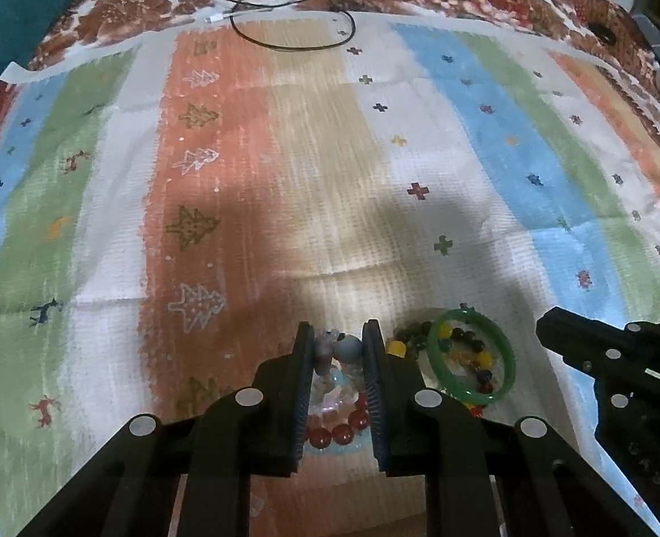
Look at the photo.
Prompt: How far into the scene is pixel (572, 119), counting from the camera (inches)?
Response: 15.1 in

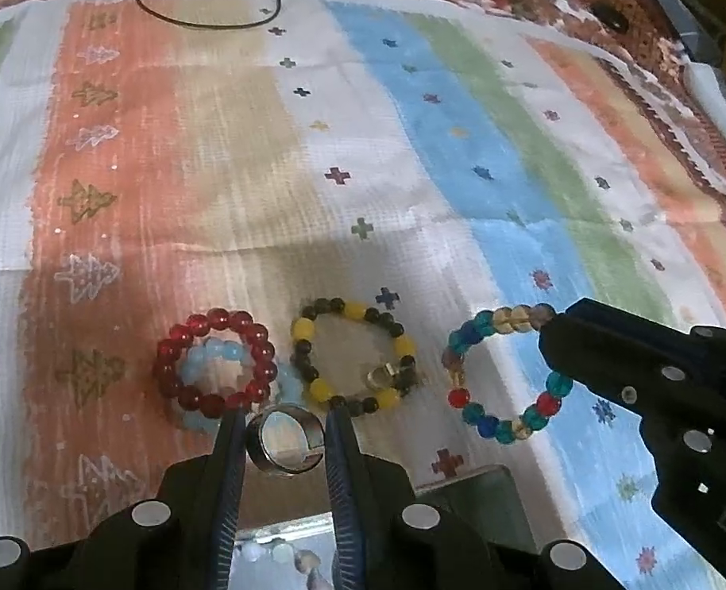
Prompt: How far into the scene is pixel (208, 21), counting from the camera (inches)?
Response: 18.0 in

